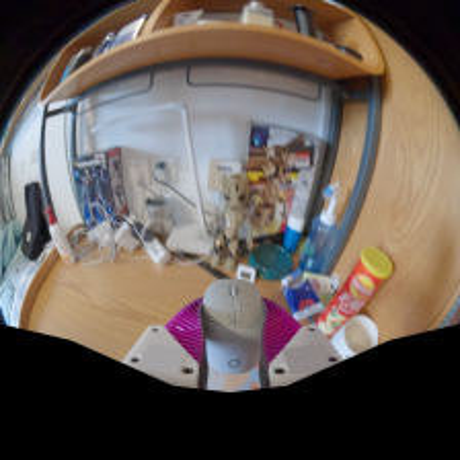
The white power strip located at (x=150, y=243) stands 10.2 cm high.
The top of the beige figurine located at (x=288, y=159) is 30.0 cm above the tabletop.
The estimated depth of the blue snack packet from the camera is 37.8 cm.
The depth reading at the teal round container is 48.1 cm.
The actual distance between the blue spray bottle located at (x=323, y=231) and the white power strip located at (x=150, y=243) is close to 45.3 cm.
